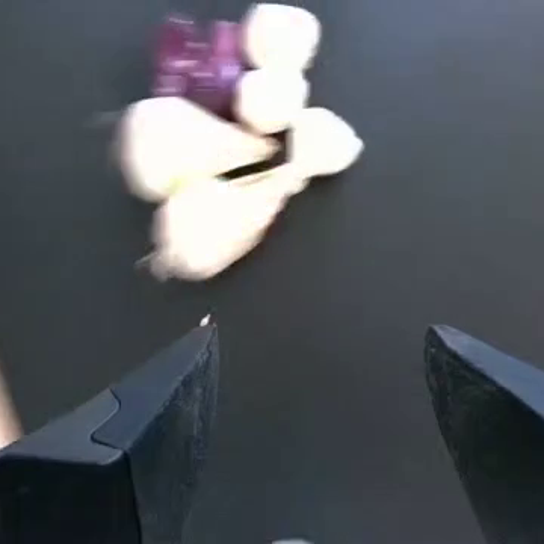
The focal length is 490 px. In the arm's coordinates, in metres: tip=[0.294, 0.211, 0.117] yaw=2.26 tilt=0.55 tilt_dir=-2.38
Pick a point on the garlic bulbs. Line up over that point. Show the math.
Garlic bulbs: pixel (215, 186)
Spot straight below the gripper: (324, 363)
Offset right in the picture: about -0.050 m
Offset up in the picture: about 0.080 m
Picture right, in the arm's axes = (cos(yaw), sin(yaw)) = (cos(2.26), sin(2.26)) = (-0.636, 0.772)
Picture up, in the arm's axes = (-sin(yaw), cos(yaw)) = (-0.772, -0.636)
Move = offset right * picture right + offset up * picture up = -0.050 * (-0.636, 0.772) + 0.080 * (-0.772, -0.636) = (-0.030, -0.089) m
New position = tip + move = (0.294, 0.211) + (-0.030, -0.089) = (0.264, 0.122) m
Length of the move = sqrt((-0.030)^2 + (-0.089)^2) = 0.094 m
Lined up before the move (within 0.02 m)? 0.094 >= 0.02, so no
